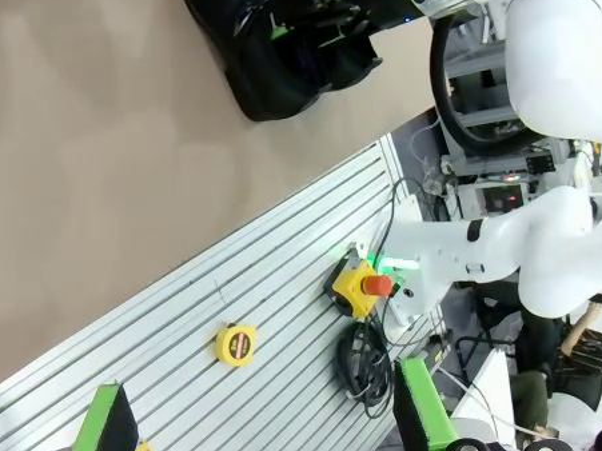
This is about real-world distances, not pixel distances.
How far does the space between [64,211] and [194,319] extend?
0.30 m

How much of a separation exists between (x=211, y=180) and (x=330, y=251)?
1.261 ft

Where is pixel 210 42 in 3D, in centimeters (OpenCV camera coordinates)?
(-10.0, -21.0, 51.8)

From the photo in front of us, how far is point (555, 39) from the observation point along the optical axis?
0.32 meters

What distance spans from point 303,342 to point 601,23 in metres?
0.65

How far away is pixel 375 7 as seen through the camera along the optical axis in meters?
0.41

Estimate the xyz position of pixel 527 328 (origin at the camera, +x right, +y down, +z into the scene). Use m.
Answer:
(1.359, 0.595, 2.629)

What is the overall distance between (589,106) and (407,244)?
609 mm

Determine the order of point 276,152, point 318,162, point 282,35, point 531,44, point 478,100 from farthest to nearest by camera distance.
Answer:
1. point 478,100
2. point 318,162
3. point 276,152
4. point 282,35
5. point 531,44

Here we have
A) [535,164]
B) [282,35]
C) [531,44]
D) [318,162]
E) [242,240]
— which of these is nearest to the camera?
[531,44]

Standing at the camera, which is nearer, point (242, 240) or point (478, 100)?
point (242, 240)

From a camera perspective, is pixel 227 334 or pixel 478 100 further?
pixel 478 100

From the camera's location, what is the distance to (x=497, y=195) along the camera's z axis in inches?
112.71

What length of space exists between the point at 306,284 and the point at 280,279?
59 millimetres

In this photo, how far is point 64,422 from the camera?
1.651 ft

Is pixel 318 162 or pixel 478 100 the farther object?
pixel 478 100

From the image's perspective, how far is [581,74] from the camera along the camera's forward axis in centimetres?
31.1

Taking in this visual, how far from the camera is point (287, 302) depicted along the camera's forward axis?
2.558 feet

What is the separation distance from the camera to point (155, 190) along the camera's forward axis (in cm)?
46.4

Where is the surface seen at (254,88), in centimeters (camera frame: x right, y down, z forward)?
(-4.9, -15.0, 51.5)

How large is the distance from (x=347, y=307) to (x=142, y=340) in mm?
389

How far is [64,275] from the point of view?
392 mm

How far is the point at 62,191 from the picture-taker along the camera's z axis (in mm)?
393
